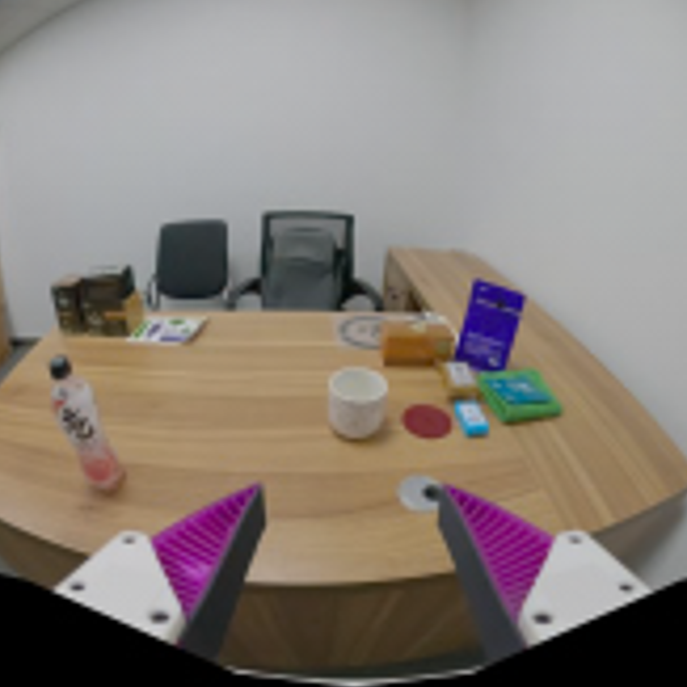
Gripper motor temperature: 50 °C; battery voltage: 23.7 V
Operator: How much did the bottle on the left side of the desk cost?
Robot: The photo can't tell us what the bottle cost.
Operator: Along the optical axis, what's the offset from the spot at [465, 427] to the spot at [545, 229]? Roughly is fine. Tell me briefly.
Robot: 560mm, approximately.
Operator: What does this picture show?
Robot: A two-fingered gripper faces a wooden desk holding assorted items, with two dark chairs behind it and plain pale walls around the room.
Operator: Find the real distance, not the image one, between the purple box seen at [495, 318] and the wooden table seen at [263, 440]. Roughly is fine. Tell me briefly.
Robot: That's roughly 532mm.
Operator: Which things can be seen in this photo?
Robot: There is a wooden desk, a bottle with a dark cap, a white cup, a dark red disc, a purple package, an orange-brown box, green and blue items, dark boxes, two chairs and a gripper.
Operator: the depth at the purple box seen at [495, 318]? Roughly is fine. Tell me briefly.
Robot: Somewhere near 746mm.
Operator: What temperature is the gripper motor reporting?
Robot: 50 °C
